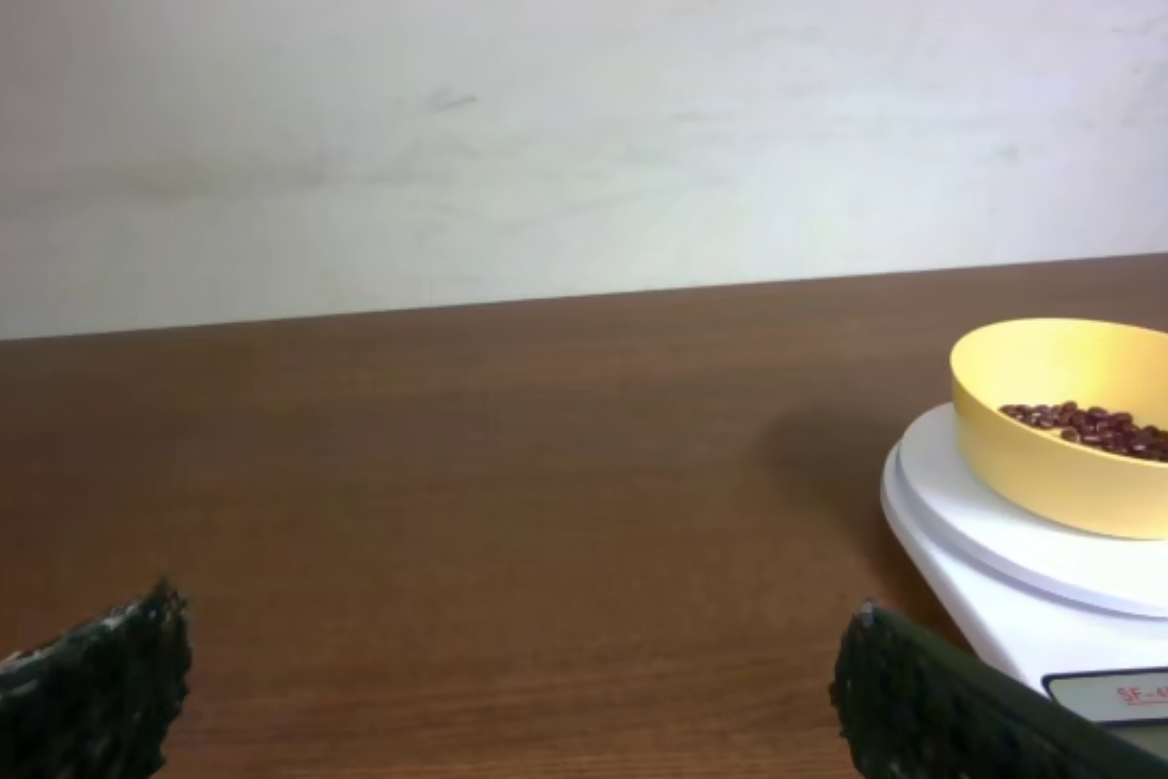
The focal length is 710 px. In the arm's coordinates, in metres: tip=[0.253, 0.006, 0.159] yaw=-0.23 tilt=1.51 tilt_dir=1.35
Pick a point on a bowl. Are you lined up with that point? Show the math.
Bowl: at (1084, 477)
Where the gripper would land if lowered straight down: below the image
Offset right in the image ≈ 0.202 m
Offset up in the image ≈ 0.144 m
Image right, in the arm's axes = (cos(yaw), sin(yaw)) = (cos(-0.23), sin(-0.23)) = (0.974, -0.228)
Image up, in the arm's axes = (-sin(yaw), cos(yaw)) = (0.228, 0.974)
Move = offset right · image right + offset up · image up = 0.202 · (0.974, -0.228) + 0.144 · (0.228, 0.974) = (0.230, 0.094) m
Goal = tip + move = (0.253, 0.006) + (0.230, 0.094) = (0.483, 0.100) m
Distance to move = √(0.230² + 0.094²) = 0.248 m
Lined up (within 0.02 m)? 0.248 ≥ 0.02, so no
